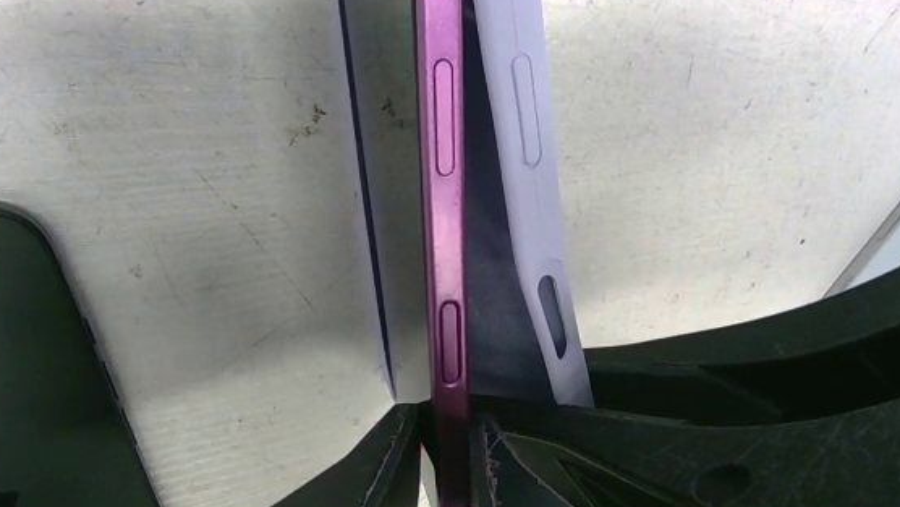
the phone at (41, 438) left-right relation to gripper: Left.
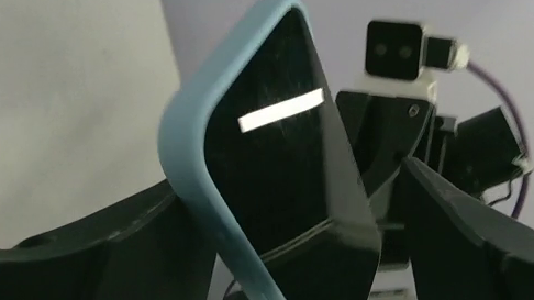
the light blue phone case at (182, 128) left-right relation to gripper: Left.
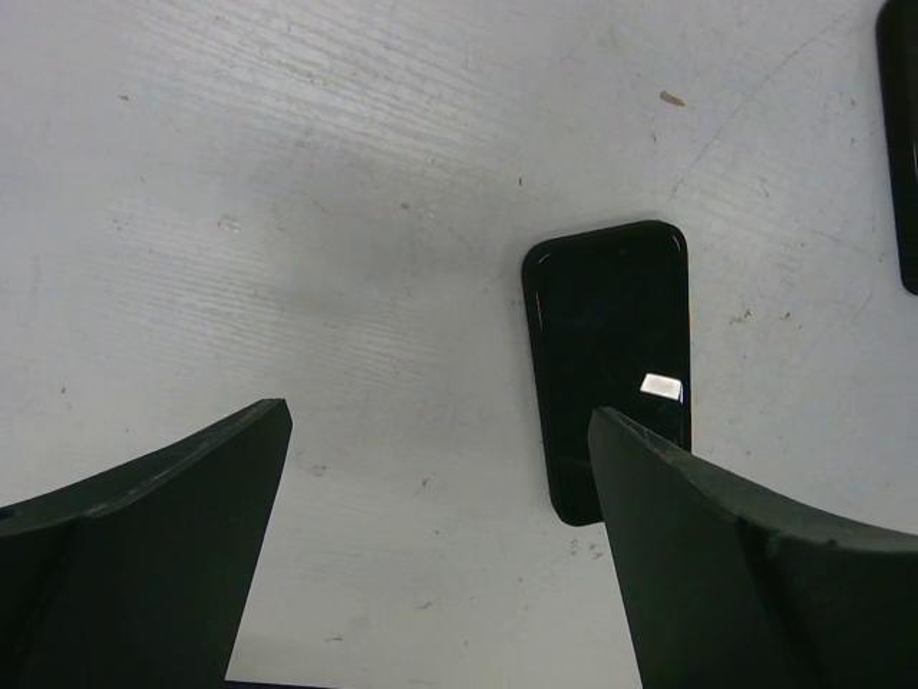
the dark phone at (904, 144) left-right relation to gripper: Right.
